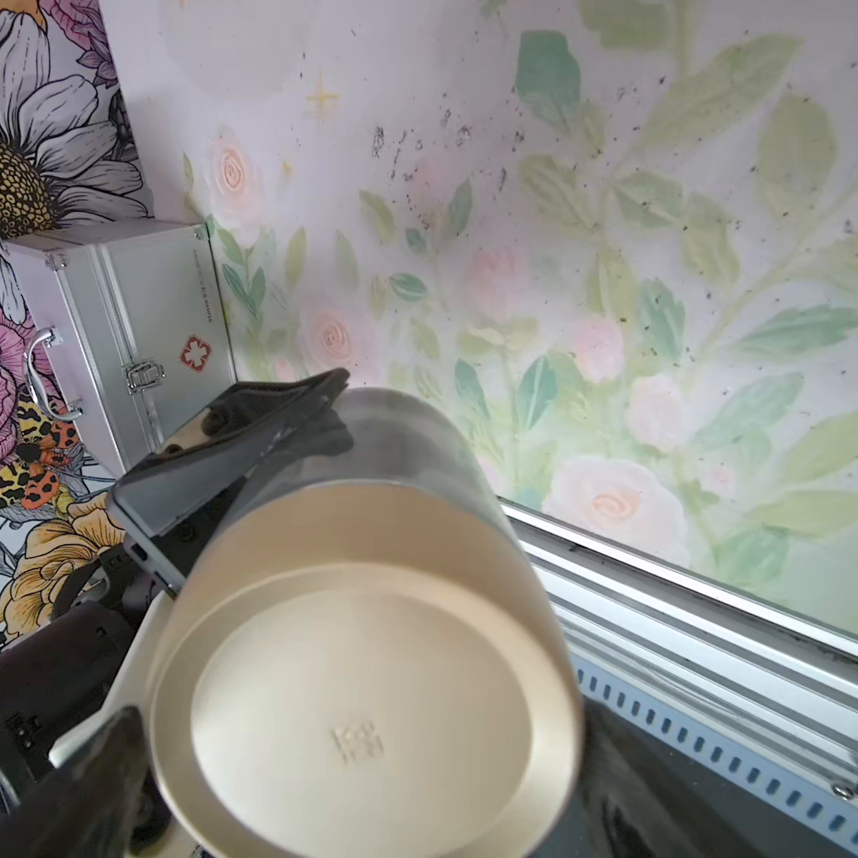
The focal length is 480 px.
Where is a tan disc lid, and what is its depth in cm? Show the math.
Location: (365, 719)
Endpoints: (154, 670), (571, 670)
Apparent size = 571 - 154 = 417 px
Physical size ≈ 6.9 cm
Distance from the camera = focal length × physical size / apparent size = 480 × 6.9 / 417 = 7.9 cm
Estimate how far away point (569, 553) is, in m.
0.370
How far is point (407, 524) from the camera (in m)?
0.081
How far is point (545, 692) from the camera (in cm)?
7.9
